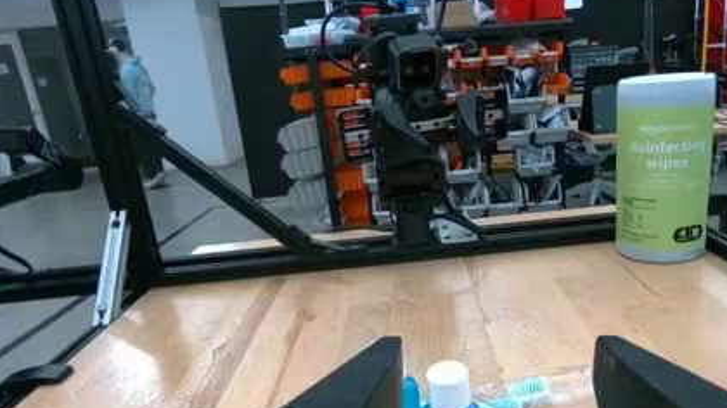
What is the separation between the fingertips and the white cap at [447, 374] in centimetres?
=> 19.7 centimeters
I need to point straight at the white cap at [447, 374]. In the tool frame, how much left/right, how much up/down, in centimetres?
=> left 0.9 centimeters, down 10.7 centimeters
